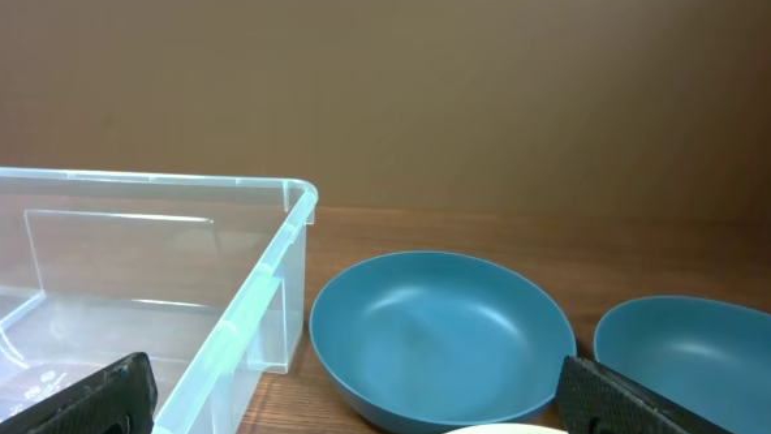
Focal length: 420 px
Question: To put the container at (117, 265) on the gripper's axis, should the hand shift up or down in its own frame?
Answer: Down.

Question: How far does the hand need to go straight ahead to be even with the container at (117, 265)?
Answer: 276 mm.

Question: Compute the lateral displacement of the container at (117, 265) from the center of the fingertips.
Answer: Left 242 mm.

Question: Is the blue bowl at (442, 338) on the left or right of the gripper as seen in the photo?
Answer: Right.

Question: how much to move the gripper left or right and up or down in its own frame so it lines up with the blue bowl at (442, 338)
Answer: Right 65 mm / down 181 mm.

